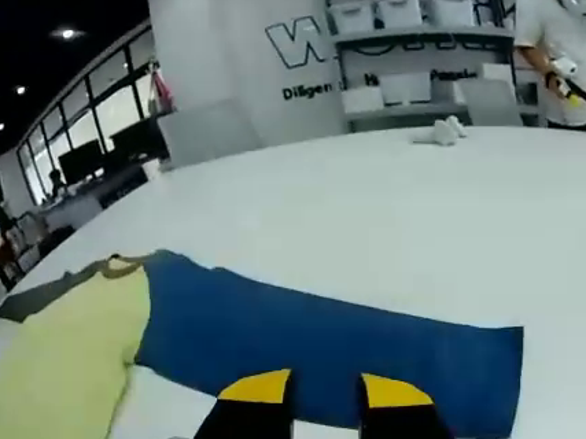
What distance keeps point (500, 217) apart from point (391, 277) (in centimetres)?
17.7

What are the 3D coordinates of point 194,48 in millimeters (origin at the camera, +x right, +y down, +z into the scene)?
(-945, -1597, 2263)

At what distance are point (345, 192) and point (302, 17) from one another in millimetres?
2431

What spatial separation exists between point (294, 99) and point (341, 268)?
8.161ft

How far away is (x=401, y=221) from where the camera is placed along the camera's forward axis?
0.34m

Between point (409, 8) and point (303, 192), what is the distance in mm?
1747

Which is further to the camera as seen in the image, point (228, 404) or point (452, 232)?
point (452, 232)

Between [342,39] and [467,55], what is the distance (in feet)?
3.94

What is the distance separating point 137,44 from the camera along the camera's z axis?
9.859ft

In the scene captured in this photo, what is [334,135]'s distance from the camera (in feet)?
8.34

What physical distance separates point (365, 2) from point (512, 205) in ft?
6.26

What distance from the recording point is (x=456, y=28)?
1.36 m

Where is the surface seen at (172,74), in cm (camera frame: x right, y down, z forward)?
(-119.0, -141.4, 240.4)

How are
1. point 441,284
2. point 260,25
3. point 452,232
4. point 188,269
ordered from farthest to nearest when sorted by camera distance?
point 260,25
point 188,269
point 452,232
point 441,284

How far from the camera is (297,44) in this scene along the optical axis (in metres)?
2.26

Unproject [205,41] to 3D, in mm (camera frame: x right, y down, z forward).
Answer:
(-833, -1634, 2223)

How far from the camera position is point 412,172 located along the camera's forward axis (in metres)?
0.49

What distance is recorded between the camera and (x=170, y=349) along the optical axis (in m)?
0.23

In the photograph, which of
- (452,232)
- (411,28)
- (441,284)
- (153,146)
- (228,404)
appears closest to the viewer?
(228,404)

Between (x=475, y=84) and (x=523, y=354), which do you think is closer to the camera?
(x=523, y=354)

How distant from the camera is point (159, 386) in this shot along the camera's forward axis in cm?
19.4

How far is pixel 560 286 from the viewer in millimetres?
170

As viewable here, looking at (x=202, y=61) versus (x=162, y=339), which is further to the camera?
(x=202, y=61)
